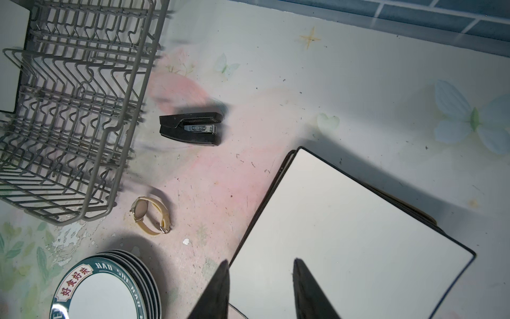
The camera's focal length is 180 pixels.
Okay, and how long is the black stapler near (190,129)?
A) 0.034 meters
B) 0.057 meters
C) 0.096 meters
C

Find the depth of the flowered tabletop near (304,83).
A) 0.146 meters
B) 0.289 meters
B

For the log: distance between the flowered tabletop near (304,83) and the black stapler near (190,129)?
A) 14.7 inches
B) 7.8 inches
B

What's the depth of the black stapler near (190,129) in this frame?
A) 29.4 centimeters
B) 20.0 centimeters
A

